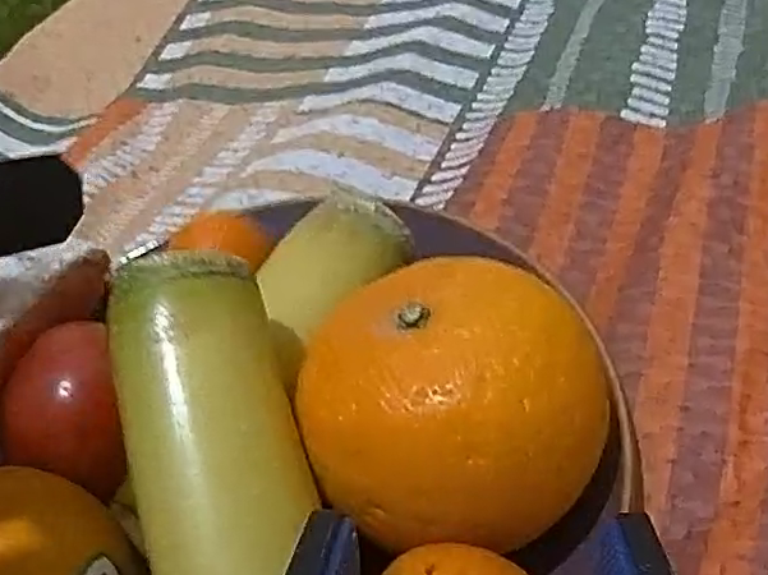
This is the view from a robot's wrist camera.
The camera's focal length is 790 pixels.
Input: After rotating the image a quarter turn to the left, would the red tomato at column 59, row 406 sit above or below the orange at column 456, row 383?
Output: below
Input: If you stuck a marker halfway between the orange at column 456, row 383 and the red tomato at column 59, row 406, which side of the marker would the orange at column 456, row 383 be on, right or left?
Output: right
